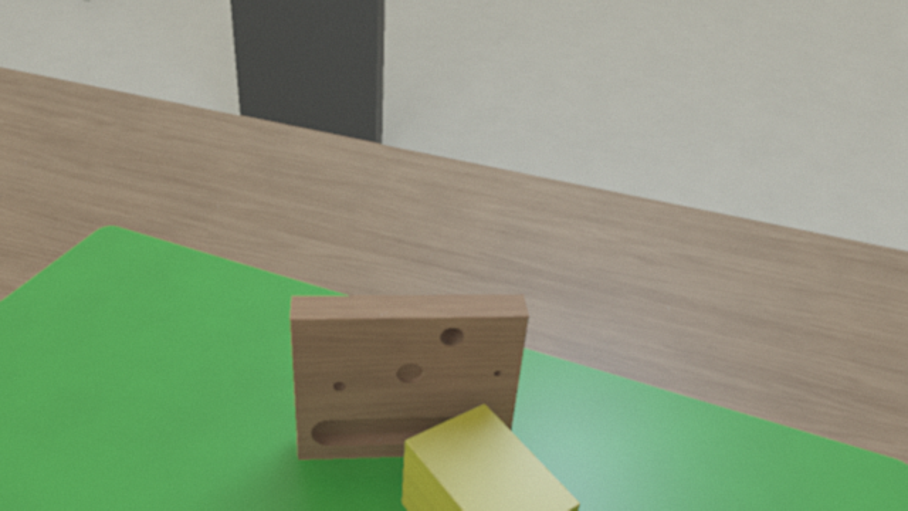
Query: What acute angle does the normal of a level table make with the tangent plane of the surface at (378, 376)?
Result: 0 degrees
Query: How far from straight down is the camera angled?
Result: 55 degrees
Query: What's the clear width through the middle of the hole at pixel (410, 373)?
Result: 1.6 cm
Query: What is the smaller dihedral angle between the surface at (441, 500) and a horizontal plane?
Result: 90 degrees
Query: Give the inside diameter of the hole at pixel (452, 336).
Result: 1.4 cm
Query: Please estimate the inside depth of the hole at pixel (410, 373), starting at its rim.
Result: 0.4 cm
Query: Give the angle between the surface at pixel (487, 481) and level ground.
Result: 0 degrees
